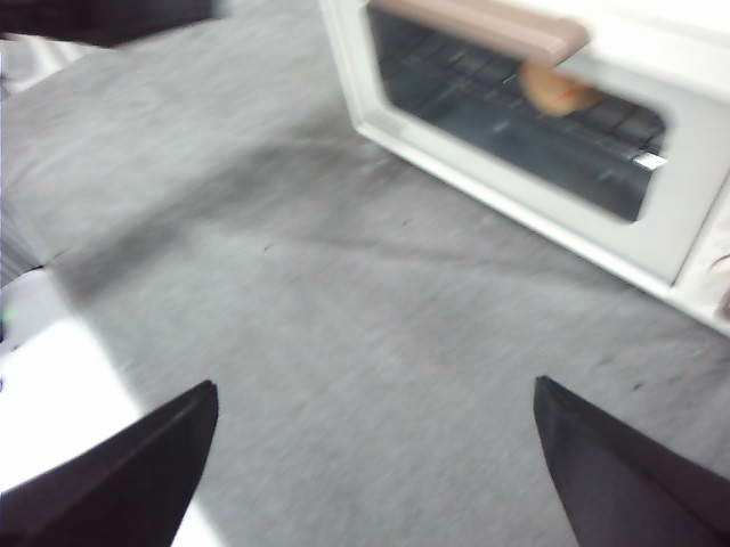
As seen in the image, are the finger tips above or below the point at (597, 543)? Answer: Above.
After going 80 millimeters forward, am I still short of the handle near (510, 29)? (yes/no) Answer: Yes.
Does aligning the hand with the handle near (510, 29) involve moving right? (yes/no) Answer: Yes.
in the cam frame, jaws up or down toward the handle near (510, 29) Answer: up
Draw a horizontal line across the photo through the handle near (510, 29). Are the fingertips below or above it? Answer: Below.
